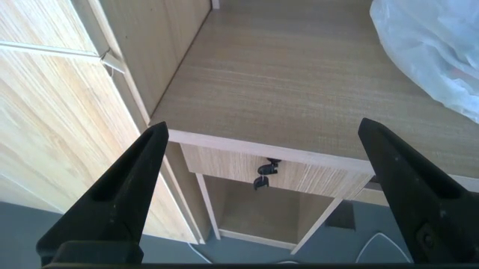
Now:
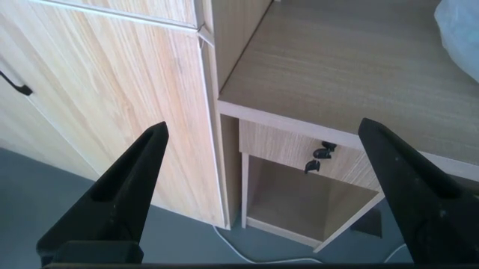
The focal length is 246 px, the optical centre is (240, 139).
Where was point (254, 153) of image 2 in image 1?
[205, 172]
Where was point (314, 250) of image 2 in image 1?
[291, 252]
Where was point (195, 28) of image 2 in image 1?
[97, 55]
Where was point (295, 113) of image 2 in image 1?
[231, 132]
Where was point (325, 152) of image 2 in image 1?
[269, 168]
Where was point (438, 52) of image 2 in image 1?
[377, 51]
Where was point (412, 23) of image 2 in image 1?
[352, 23]
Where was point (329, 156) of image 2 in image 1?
[275, 171]
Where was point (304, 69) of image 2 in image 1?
[243, 81]
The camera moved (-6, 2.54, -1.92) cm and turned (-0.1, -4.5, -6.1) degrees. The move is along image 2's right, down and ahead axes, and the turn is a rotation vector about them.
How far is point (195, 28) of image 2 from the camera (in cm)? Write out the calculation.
Same point in image 1: (97, 55)
Lens distortion: small
Without the rotation = (97, 55) rotated by (0.1, 4.5, 6.1) degrees = (131, 45)
Parallax in x = 131 - 195 = -64 px
Pixels from centre = 131 - 240 = -109 px
Depth = (focal length * move right - pixels from centre * move ahead) / parallax = (246 * (-6) - (-109) * (-1.92)) / (-64) = (-1476 - 209.28) / (-64) = -1685.28 / (-64) = 26.3 cm
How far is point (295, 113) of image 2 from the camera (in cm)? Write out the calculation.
Same point in image 1: (231, 132)
Lens distortion: small
Without the rotation = (231, 132) rotated by (0.1, 4.5, 6.1) degrees = (251, 132)
Parallax in x = 251 - 295 = -44 px
Pixels from centre = 251 - 240 = 11 px
Depth = (focal length * move right - pixels from centre * move ahead) / parallax = (246 * (-6) - 11 * (-1.92)) / (-44) = (-1476 - (-21.12)) / (-44) = -1454.88 / (-44) = 33.1 cm
